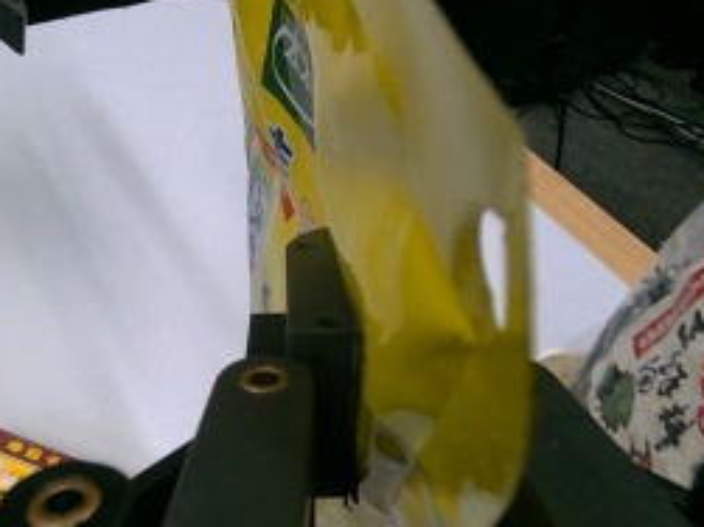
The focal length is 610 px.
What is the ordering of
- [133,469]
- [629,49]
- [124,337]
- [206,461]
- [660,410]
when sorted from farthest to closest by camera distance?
[629,49] → [124,337] → [133,469] → [660,410] → [206,461]

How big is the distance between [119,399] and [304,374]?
31.1 centimetres

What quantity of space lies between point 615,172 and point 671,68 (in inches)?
25.74

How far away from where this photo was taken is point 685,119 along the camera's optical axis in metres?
1.882

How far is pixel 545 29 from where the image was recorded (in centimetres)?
163.9

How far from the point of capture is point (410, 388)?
0.072 m

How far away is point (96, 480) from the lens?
0.059 m

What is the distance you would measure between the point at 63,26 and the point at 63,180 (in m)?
0.222

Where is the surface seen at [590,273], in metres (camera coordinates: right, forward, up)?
(0.179, 0.478, -0.007)

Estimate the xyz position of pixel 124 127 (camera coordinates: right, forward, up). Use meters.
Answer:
(-0.192, 0.495, 0.115)

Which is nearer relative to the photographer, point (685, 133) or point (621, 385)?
point (621, 385)

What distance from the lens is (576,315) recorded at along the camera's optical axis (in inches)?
17.66

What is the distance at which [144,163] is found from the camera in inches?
18.61

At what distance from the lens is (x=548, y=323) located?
0.439 meters

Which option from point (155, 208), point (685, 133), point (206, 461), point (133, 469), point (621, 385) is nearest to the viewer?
point (206, 461)

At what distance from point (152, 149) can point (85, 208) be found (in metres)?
0.082

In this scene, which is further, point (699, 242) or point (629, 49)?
point (629, 49)

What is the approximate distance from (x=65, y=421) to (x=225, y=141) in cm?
26.4

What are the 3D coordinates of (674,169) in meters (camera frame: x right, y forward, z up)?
(0.880, 1.739, 0.260)

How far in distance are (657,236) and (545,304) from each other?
4.103 feet

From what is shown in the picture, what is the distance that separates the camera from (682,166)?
1752mm

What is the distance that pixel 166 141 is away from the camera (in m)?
0.494

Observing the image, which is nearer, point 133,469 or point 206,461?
point 206,461
